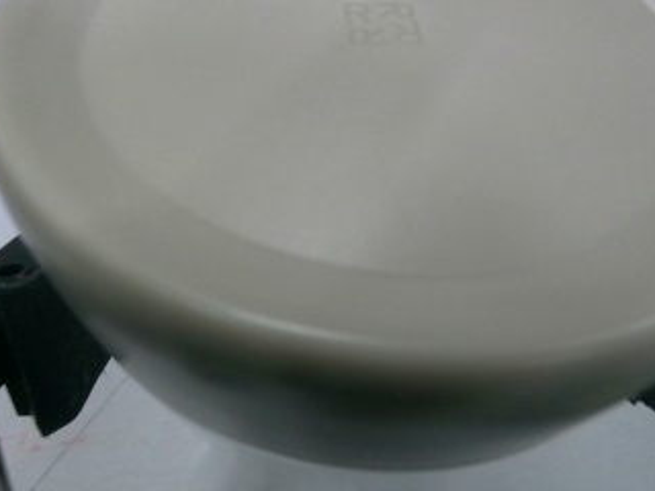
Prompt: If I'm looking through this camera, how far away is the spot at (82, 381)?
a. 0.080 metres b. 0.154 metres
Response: a. 0.080 metres

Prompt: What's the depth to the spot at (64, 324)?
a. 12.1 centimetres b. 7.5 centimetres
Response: b. 7.5 centimetres

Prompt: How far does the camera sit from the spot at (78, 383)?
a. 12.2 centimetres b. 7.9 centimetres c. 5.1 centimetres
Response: b. 7.9 centimetres

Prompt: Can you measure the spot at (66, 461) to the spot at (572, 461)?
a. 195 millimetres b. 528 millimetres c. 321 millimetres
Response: a. 195 millimetres

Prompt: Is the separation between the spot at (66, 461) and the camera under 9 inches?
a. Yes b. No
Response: a. Yes

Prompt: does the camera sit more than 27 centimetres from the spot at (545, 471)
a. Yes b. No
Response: b. No

